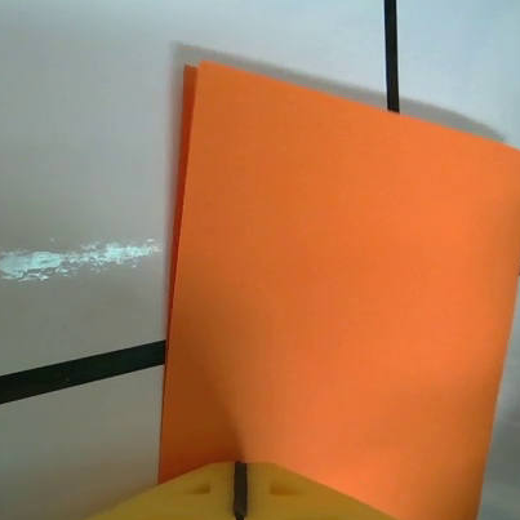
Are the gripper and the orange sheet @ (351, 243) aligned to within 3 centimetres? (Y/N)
N
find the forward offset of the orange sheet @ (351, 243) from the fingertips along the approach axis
31 millimetres
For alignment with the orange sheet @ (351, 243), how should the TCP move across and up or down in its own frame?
right: 23 millimetres and up: 36 millimetres
